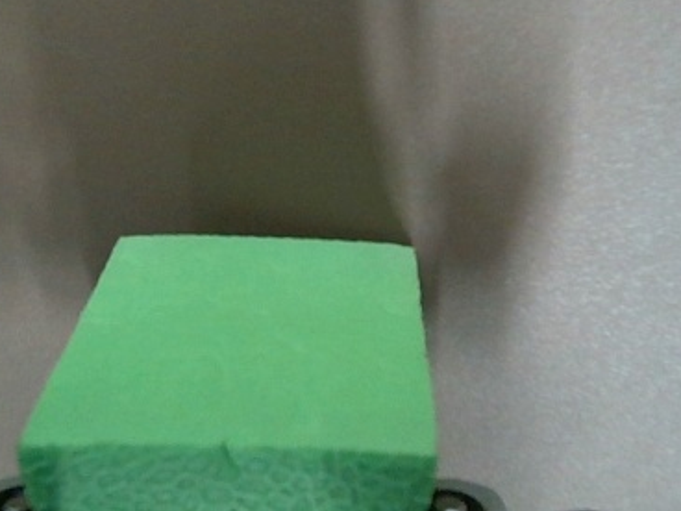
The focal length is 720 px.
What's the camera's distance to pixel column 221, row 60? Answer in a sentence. From the viewpoint of this photo, pixel column 221, row 60 is 0.138 m away.
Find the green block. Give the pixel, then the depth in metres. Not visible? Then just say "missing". column 234, row 389, 0.109 m
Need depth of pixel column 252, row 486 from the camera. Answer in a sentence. Looking through the camera, pixel column 252, row 486 is about 0.102 m away.
